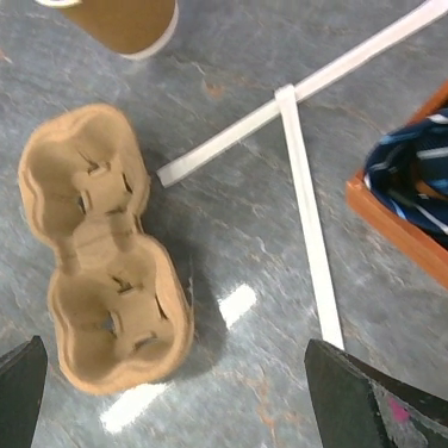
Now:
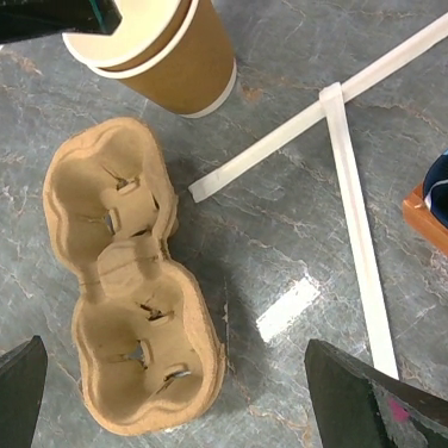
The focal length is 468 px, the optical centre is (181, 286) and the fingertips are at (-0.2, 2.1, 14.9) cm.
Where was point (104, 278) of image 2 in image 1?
[80, 250]
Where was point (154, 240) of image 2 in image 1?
[128, 216]
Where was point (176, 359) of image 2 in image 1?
[145, 327]
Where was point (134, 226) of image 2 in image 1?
[105, 207]
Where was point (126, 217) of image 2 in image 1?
[97, 199]
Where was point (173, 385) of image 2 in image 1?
[143, 350]
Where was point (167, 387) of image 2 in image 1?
[137, 352]
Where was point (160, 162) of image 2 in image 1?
[135, 146]
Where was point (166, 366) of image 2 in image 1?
[135, 334]
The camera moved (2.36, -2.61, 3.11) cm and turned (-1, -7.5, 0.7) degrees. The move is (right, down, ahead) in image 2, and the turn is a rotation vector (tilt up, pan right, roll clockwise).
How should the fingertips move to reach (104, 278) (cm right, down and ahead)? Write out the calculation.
In image 1: (80, 250)
Lens distortion: small
Corrected for the turn = (80, 250) rotated by (1, 7.5, -0.7) degrees = (142, 243)
Shift in x = 142 - 104 = 38 px
Pixels from centre = 142 - 181 = -39 px
Depth = (focal length * move right - pixels from centre * move ahead) / shift = (468 * 2.36 - (-39) * 3.11) / 38 = (1104.48 - (-121.29)) / 38 = 1225.77 / 38 = 32.3 cm
Right of the camera = (x - centre x) * depth / focal length = (104 - 181) * 32.3 / 468 = -5.3 cm
Down from the camera = (y - centre y) * depth / focal length = (278 - 286) * 32.3 / 468 = -0.6 cm
Offset = (right, down, depth) - fingertips = (-5.3, -0.6, 32.3) - (-0.2, 2.1, 14.9) = (-5.1, -2.7, 17.4) cm
Between the fingers? no
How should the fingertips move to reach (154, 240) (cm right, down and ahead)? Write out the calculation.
In image 1: (128, 216)
Lens distortion: small
Corrected for the turn = (128, 216) rotated by (1, 7.5, -0.7) degrees = (189, 208)
Shift in x = 189 - 154 = 35 px
Pixels from centre = 189 - 181 = 8 px
Depth = (focal length * move right - pixels from centre * move ahead) / shift = (468 * 2.36 - 8 * 3.11) / 35 = (1104.48 - 24.88) / 35 = 1079.6 / 35 = 30.8 cm
Right of the camera = (x - centre x) * depth / focal length = (154 - 181) * 30.8 / 468 = -1.8 cm
Down from the camera = (y - centre y) * depth / focal length = (240 - 286) * 30.8 / 468 = -3.0 cm
Offset = (right, down, depth) - fingertips = (-1.8, -3.0, 30.8) - (-0.2, 2.1, 14.9) = (-1.6, -5.1, 15.9) cm
Between the fingers? no
